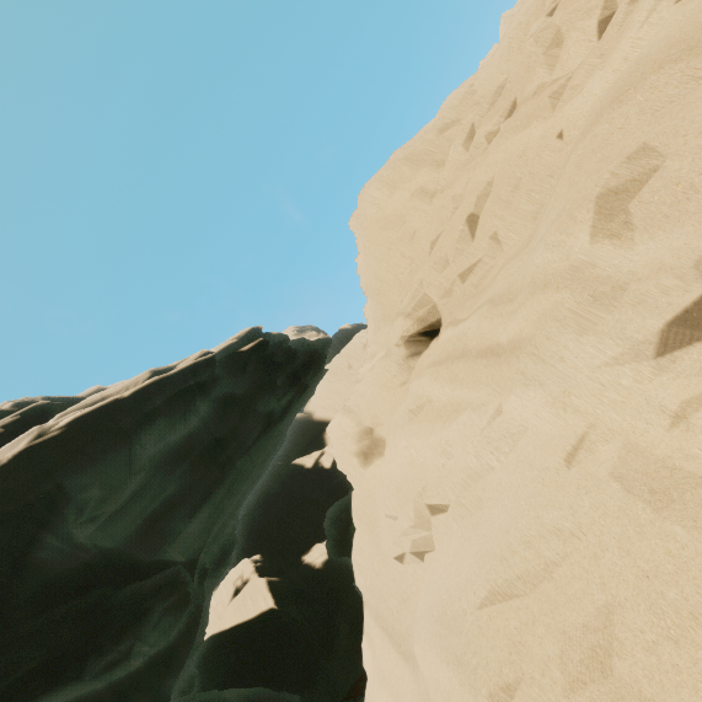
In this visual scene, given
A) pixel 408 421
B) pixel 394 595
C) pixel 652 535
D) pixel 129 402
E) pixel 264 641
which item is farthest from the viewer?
pixel 264 641

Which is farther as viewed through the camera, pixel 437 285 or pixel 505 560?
pixel 437 285

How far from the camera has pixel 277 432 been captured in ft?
64.7

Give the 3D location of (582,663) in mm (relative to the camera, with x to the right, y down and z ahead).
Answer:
(1119, 1507, 1911)

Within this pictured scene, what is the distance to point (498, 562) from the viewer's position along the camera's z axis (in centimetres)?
247

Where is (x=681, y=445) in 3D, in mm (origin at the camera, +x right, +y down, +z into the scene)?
(1715, 488, 2024)

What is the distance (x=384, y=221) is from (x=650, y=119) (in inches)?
188

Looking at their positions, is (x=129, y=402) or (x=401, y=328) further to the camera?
(x=129, y=402)

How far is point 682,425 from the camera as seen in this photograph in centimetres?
205

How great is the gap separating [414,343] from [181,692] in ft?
113

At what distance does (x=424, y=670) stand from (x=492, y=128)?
566cm

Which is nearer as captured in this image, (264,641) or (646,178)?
(646,178)

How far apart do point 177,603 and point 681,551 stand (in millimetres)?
16443

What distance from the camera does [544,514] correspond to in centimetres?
237

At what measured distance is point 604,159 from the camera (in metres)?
2.46

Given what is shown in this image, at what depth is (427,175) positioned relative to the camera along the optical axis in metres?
5.95

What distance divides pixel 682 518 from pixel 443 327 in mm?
3217

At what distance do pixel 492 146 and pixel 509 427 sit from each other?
3307mm

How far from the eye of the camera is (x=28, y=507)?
510 inches

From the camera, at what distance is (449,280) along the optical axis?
15.8 ft

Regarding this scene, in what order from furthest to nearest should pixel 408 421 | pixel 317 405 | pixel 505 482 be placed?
pixel 317 405 > pixel 408 421 > pixel 505 482

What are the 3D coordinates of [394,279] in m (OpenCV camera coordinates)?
(0.73, -1.21, 6.59)

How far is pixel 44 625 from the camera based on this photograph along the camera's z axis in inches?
465
